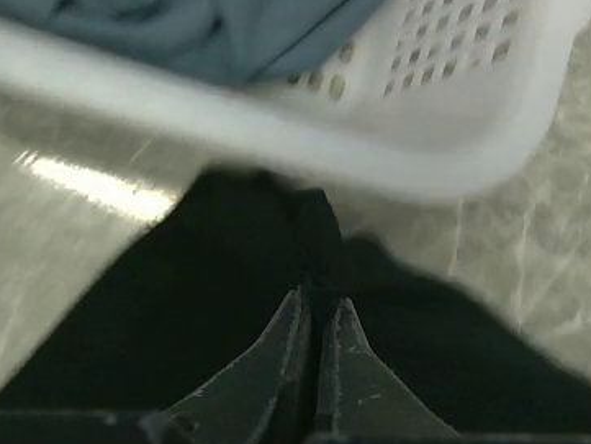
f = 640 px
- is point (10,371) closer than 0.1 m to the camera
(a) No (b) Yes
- a
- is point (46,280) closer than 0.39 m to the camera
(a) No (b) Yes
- b
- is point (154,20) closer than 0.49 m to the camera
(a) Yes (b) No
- a
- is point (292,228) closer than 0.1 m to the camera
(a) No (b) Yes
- a
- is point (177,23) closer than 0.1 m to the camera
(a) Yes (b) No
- b
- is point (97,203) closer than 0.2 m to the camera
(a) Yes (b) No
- b
